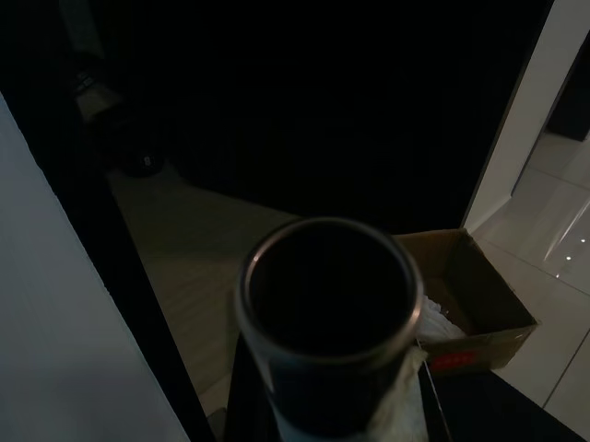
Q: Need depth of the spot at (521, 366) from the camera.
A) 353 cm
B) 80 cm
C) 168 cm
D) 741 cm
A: B
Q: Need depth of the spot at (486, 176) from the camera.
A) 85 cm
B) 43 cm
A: A
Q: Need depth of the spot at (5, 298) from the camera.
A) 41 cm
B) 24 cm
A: B
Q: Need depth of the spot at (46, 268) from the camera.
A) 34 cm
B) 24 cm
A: B
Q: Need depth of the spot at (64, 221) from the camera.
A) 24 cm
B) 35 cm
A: A
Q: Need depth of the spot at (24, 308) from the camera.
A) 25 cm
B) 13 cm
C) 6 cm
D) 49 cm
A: A
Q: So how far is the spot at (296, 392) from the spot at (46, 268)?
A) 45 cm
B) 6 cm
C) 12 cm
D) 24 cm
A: D
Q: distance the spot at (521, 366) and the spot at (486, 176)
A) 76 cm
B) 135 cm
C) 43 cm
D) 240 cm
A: C
